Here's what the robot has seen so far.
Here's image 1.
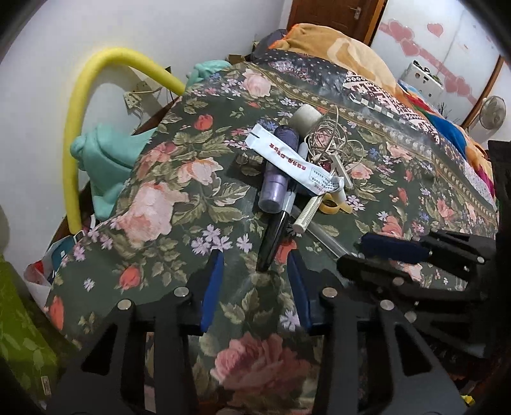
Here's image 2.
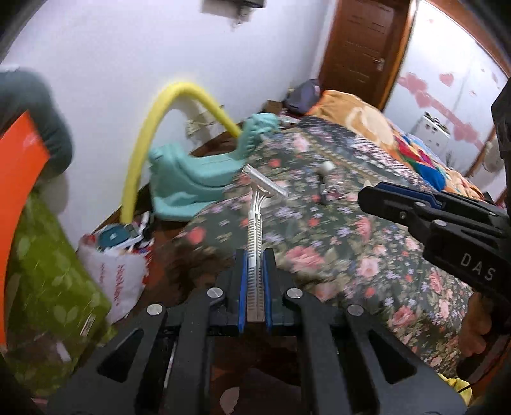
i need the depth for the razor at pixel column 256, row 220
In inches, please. Somewhere near 5.3 inches.
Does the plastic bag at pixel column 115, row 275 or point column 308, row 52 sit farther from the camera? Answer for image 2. Point column 308, row 52 is the more distant one.
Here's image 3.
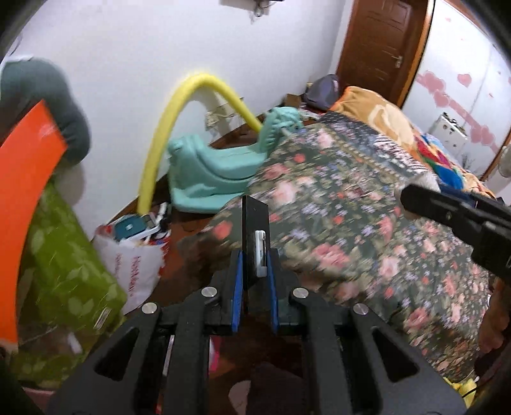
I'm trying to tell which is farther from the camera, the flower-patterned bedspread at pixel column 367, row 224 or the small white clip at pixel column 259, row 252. The flower-patterned bedspread is farther.
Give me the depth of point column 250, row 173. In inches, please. Its depth is about 33.2 inches.
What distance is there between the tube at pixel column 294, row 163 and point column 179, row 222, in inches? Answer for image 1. 4.0 inches
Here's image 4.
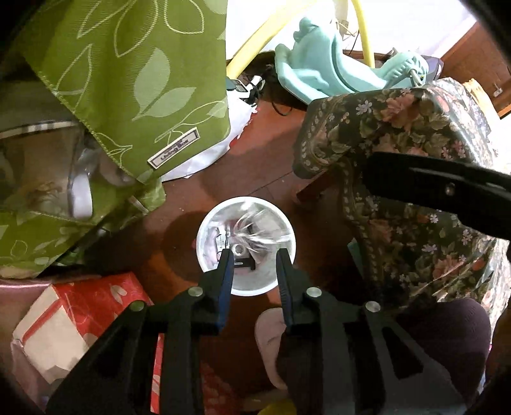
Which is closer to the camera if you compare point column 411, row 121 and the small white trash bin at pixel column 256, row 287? Point column 411, row 121 is closer to the camera.
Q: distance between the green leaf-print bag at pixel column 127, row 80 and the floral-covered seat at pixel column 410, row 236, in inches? The distance is about 15.5 inches.
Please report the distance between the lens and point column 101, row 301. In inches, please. It's 9.3 inches away.
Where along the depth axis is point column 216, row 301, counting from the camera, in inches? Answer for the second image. Maybe 2.8 inches.
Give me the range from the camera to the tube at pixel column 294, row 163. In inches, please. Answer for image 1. Estimated at 6.1 inches.
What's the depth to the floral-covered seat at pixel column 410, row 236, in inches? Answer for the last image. Somewhere near 9.7 inches.
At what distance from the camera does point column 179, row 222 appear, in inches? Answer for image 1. It's roughly 5.5 inches from the lens.
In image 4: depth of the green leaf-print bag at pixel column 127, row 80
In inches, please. Around 3.3 inches.
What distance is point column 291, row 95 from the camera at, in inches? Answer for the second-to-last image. I'd say 58.5 inches.
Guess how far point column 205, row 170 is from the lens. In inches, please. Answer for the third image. I'd say 28.7 inches.
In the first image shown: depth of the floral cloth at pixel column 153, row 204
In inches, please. 5.4 inches, roughly.
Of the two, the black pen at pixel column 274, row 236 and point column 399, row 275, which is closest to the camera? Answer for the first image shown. Point column 399, row 275 sits closer.
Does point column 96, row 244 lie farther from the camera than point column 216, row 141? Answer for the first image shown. No
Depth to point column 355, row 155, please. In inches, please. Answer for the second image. Estimated at 21.1 inches.
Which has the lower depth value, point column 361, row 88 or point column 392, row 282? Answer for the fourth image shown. I'd say point column 392, row 282.
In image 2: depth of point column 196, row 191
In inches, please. 30.9 inches, roughly.
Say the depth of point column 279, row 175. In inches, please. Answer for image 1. It's roughly 5.9 inches from the lens.
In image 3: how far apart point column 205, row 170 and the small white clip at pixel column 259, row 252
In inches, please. Close to 26.1 inches.
